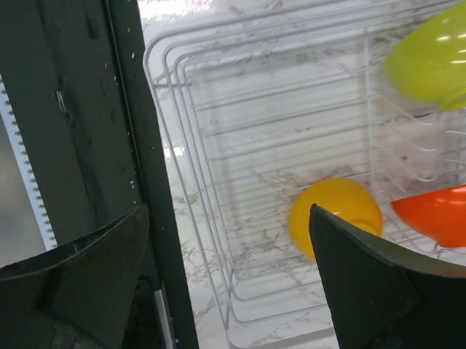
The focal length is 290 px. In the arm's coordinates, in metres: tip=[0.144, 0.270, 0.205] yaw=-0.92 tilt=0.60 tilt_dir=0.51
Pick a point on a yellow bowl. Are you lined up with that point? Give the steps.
Yellow bowl: at (342, 196)
Where the gripper would land if lowered straight down: (213, 148)
Error right in the image ~ 0.135 m
Error up in the image ~ -0.044 m
Image right, in the arm's axes = (cos(yaw), sin(yaw)) = (cos(-0.92), sin(-0.92)) = (0.606, -0.796)
Image up, in the arm's axes = (-sin(yaw), cos(yaw)) = (0.796, 0.606)
Move = error right * image right + error up * image up = 0.135 * (0.606, -0.796) + (-0.044) * (0.796, 0.606) = (0.047, -0.134) m
Goal = tip + move = (0.144, 0.270) + (0.047, -0.134) = (0.191, 0.136) m
Length of the move = sqrt(0.047**2 + (-0.134)**2) = 0.142 m
Lined up (within 0.02 m)? 0.142 >= 0.02, so no
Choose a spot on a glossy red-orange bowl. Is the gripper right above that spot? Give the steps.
Glossy red-orange bowl: at (435, 214)
Where the gripper would land if lowered straight down: (213, 148)
Error right in the image ~ 0.202 m
Error up in the image ~ -0.045 m
Image right, in the arm's axes = (cos(yaw), sin(yaw)) = (cos(-0.92), sin(-0.92)) = (0.606, -0.796)
Image up, in the arm's axes = (-sin(yaw), cos(yaw)) = (0.796, 0.606)
Move = error right * image right + error up * image up = 0.202 * (0.606, -0.796) + (-0.045) * (0.796, 0.606) = (0.087, -0.188) m
Goal = tip + move = (0.144, 0.270) + (0.087, -0.188) = (0.231, 0.082) m
Length of the move = sqrt(0.087**2 + (-0.188)**2) = 0.207 m
Lined up (within 0.02 m)? 0.207 >= 0.02, so no
